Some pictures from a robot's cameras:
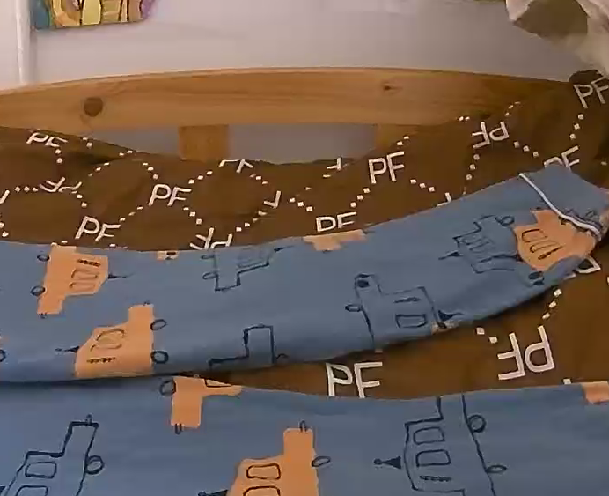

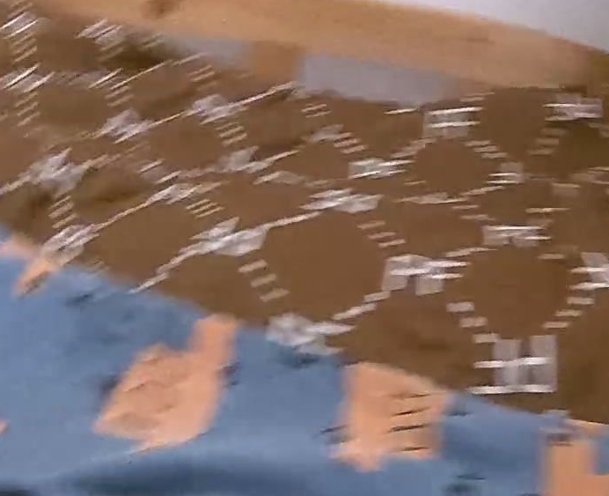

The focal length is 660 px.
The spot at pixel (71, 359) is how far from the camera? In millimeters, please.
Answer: about 271 millimeters
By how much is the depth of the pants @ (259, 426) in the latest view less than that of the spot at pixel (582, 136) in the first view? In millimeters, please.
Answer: 237 millimeters
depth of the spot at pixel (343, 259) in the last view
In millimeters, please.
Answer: about 332 millimeters
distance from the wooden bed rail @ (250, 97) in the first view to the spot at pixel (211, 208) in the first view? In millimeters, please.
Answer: about 135 millimeters
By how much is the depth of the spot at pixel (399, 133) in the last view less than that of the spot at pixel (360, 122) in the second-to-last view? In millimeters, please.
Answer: 126 millimeters
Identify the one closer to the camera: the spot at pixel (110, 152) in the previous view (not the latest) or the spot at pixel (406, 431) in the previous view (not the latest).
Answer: the spot at pixel (406, 431) in the previous view (not the latest)
